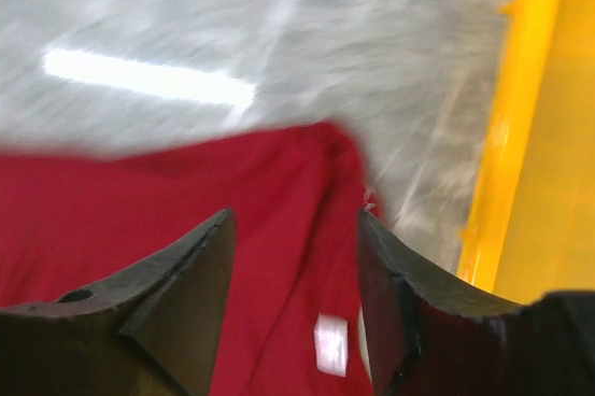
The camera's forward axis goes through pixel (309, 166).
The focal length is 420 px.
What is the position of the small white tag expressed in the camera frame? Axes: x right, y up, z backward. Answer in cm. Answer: (1.3, -10.4, -26.9)
